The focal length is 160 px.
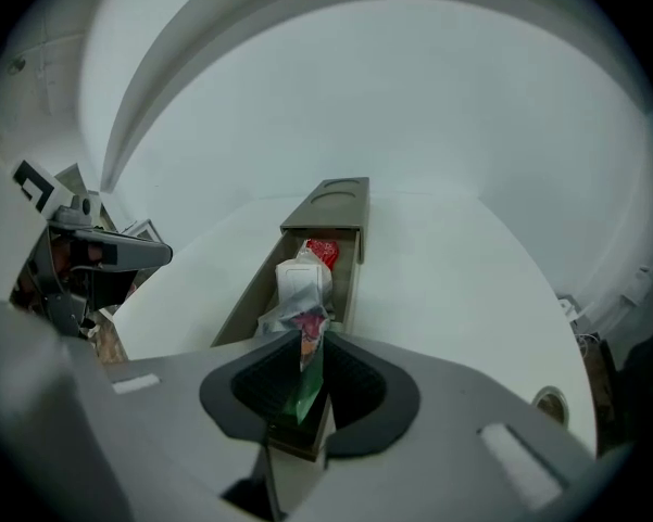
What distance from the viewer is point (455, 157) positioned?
326mm

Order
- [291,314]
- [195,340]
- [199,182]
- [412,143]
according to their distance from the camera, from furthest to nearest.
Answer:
[199,182] > [412,143] > [195,340] > [291,314]

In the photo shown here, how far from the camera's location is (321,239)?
0.794 ft

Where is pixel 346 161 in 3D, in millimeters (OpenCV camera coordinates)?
(60, -289, 427)

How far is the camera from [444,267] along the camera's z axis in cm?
21.6

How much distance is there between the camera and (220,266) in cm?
29.2

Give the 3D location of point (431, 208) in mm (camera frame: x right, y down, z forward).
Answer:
(255, -122, 349)

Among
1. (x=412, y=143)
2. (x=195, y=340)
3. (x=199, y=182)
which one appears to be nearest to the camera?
(x=195, y=340)

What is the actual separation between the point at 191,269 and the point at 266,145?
0.442m

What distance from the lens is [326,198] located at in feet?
0.975

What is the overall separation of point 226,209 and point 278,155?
1.328ft

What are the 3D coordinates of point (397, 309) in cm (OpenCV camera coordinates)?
(8.3, 5.8, 18.3)

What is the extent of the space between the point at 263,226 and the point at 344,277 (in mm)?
276

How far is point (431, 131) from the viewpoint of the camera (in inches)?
12.13

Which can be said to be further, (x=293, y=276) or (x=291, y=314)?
(x=293, y=276)

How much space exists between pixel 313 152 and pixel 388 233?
34.4 centimetres

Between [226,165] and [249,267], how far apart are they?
53.8 centimetres

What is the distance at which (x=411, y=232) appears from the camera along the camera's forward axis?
289mm

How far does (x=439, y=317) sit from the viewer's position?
0.542 feet

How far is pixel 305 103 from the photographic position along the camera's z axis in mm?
340

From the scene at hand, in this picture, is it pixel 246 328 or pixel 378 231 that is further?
pixel 378 231

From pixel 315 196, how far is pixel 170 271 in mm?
390

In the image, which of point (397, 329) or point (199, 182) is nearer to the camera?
point (397, 329)
